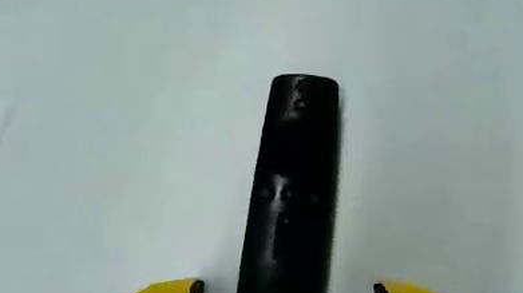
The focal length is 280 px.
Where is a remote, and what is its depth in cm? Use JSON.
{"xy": [288, 226], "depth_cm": 12.4}
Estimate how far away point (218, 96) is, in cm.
16.7
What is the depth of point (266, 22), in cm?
19.2
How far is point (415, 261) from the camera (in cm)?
12.8
